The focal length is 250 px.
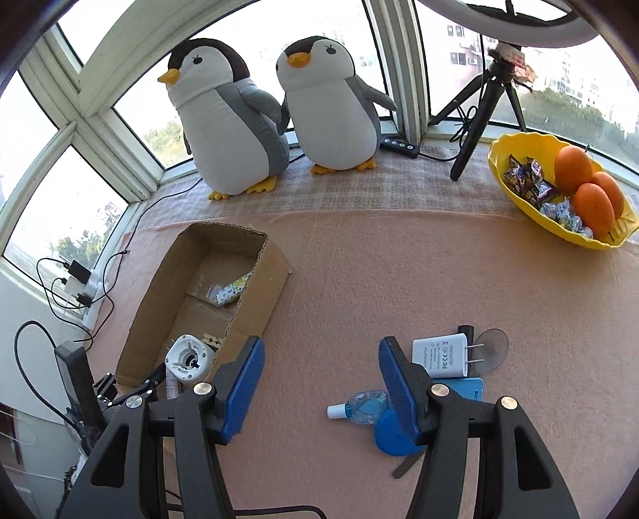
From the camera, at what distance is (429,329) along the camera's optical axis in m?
0.22

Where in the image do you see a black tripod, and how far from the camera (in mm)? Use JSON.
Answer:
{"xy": [475, 120], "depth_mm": 218}

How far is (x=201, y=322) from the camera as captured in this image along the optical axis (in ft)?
0.98

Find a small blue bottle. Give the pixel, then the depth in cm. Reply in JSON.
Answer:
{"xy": [364, 411], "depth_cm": 19.1}

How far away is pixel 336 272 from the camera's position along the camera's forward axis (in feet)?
0.91

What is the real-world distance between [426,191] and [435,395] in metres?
0.29

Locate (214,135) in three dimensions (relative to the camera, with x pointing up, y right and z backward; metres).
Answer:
(0.218, -0.163, -0.308)

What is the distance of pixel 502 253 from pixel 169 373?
0.42m

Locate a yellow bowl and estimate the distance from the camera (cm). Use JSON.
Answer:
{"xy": [519, 192], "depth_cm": 22.1}

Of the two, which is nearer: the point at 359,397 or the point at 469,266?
the point at 359,397

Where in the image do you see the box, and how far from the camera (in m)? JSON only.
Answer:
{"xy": [260, 304], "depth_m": 0.247}

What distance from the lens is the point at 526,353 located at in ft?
0.56

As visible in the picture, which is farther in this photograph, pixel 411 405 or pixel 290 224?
pixel 290 224

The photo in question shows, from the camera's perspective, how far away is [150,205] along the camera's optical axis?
553mm

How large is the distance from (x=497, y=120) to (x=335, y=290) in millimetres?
419

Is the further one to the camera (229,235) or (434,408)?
(229,235)

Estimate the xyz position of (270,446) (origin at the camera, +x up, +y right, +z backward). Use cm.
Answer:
(-17.2, -5.1, -20.5)

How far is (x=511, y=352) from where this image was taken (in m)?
0.18

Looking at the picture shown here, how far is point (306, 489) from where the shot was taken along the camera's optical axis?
174 mm

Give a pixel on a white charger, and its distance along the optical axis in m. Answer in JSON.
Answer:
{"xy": [441, 355], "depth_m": 0.176}

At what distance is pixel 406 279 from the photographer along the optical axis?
0.25 m

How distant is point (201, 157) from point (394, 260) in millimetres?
348
